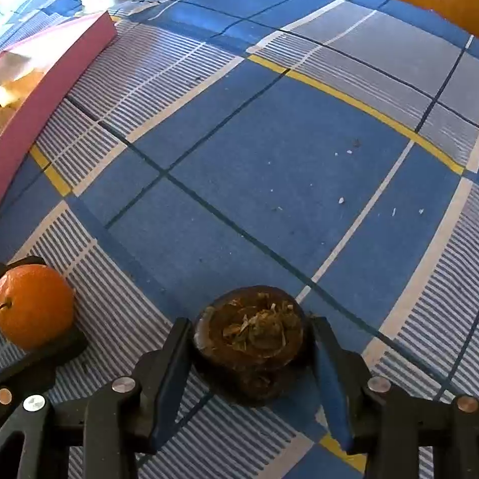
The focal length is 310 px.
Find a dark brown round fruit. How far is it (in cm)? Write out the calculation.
Location: (249, 344)
Edges: (194, 345), (304, 345)
Size in pixels = 304 − 194 = 110 px
Real size ≈ 3.8 cm
Distance from the camera = focal length × real size / size in pixels = 310 × 3.8 / 110 = 10.7 cm
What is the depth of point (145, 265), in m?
0.140
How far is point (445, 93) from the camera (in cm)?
17.3
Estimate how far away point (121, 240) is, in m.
0.146
